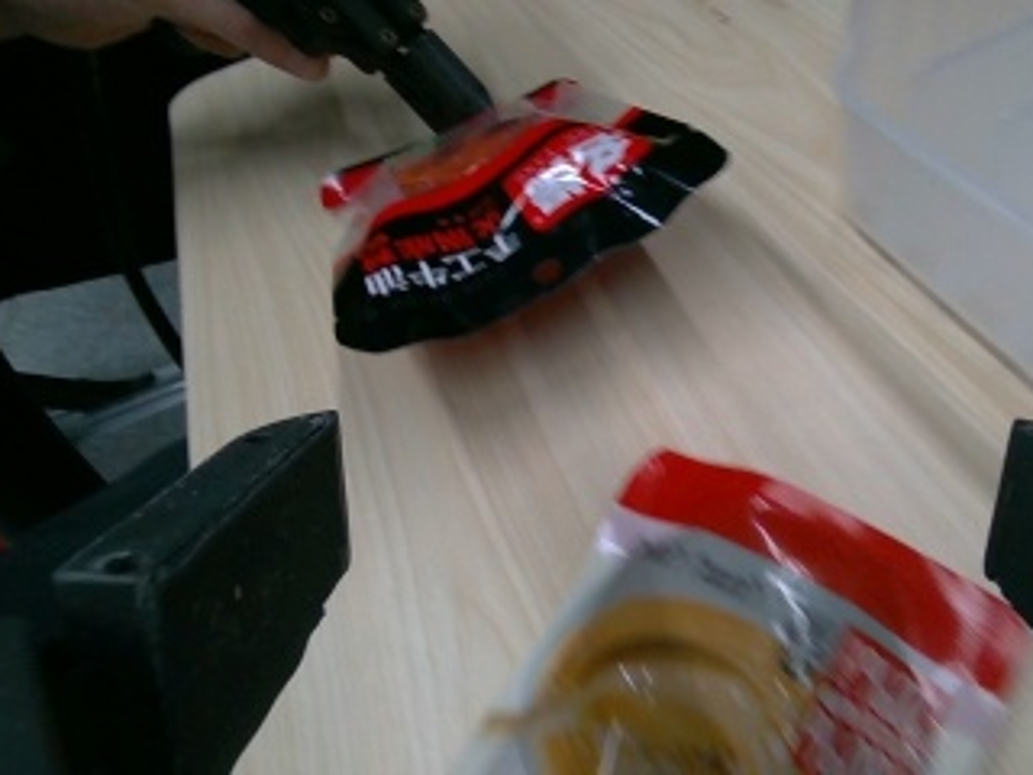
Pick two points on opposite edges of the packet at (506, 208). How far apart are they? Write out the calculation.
Real size ≈ 12.2 cm
Edge pixels: (337, 279), (695, 130)
Size in the image = sqrt((695 - 337)^2 + (279 - 130)^2) = 388 px
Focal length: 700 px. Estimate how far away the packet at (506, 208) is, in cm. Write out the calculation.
Distance = focal length * real size / size in the image = 700 * 12.2 / 388 = 22.0 cm
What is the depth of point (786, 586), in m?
0.146
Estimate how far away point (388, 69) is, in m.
0.267
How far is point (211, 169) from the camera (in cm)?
33.3
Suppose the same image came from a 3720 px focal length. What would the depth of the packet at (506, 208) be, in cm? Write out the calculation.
Distance = focal length * real size / size in the image = 3720 * 12.2 / 388 = 117.0 cm
